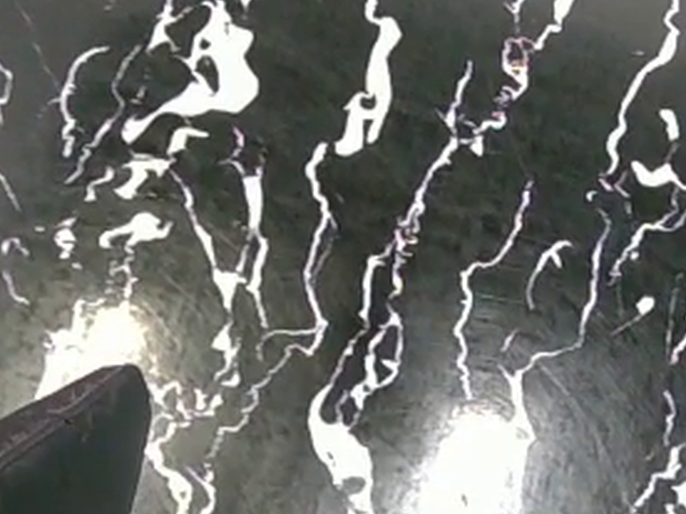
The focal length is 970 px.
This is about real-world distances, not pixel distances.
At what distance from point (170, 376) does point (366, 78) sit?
12.5 cm

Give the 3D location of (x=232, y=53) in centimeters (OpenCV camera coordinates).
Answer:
(-3.8, -7.2, 34.8)

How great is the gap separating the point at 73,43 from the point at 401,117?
0.116 m

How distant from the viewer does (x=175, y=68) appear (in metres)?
0.347

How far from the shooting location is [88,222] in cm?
34.2

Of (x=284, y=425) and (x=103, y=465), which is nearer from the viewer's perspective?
(x=103, y=465)

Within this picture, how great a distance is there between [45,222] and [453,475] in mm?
166

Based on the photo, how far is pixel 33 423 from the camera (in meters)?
0.122

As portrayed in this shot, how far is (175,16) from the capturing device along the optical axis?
0.348 meters

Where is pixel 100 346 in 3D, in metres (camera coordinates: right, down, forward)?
(-0.082, 0.031, 0.338)

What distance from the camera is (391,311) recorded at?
34.2cm

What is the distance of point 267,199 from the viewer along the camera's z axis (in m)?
0.344

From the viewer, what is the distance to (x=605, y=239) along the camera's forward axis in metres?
0.347

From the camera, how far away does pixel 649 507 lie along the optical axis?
340 millimetres

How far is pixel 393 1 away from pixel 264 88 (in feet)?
0.185

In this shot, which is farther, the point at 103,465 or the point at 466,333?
the point at 466,333

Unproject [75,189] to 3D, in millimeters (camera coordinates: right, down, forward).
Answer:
(-91, -23, 342)

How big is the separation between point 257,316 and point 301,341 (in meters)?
0.018

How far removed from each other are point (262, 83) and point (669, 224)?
0.512 feet

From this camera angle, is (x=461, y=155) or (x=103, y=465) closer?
(x=103, y=465)

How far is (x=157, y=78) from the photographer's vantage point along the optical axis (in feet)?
1.136
